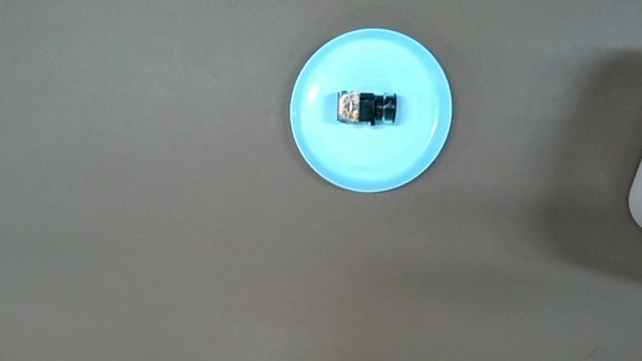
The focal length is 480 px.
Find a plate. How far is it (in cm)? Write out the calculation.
Pixel: (376, 163)
Edges: (371, 29), (371, 192)
Span in the image = 192 - 29 = 163 px
Physical span ≈ 18.6 cm
Depth = focal length × physical span / span in the image = 480 × 18.6 / 163 = 54.8 cm
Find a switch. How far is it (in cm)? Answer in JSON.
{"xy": [365, 108], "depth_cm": 54.3}
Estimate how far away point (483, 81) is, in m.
0.556
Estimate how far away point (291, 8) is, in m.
0.561
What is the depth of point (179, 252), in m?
0.630
